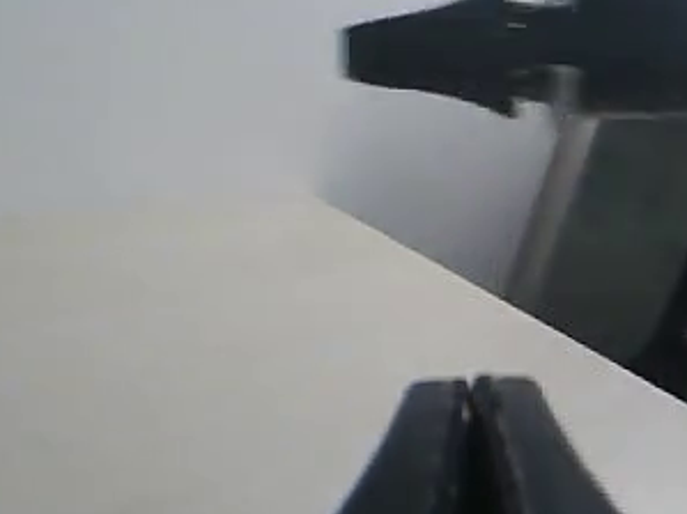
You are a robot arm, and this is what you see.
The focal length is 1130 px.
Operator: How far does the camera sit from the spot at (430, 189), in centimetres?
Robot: 140.3cm
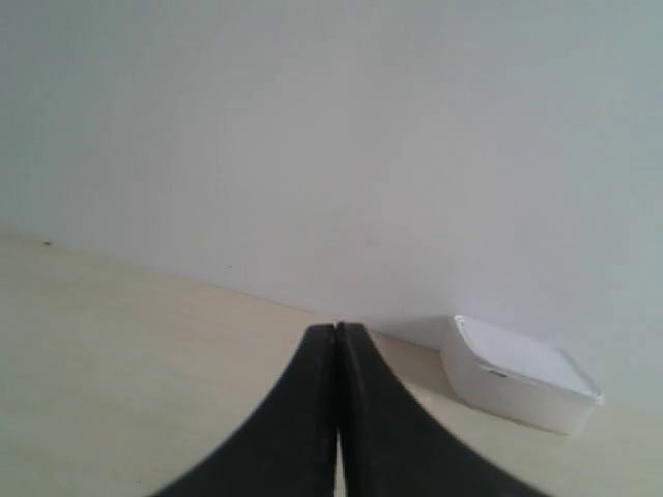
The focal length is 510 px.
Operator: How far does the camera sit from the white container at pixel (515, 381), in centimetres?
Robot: 60.3cm
